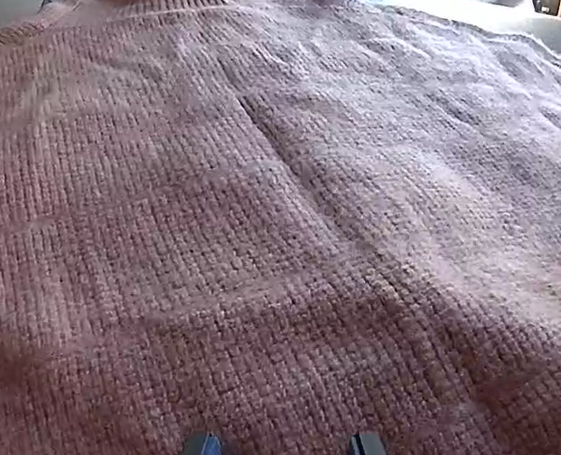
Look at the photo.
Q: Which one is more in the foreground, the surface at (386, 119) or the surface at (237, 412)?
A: surface at (237, 412)
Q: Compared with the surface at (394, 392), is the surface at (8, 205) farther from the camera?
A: Yes
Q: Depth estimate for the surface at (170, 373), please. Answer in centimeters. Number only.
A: 13.0
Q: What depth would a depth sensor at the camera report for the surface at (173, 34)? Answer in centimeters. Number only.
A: 29.0
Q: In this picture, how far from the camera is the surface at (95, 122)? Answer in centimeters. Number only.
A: 21.9
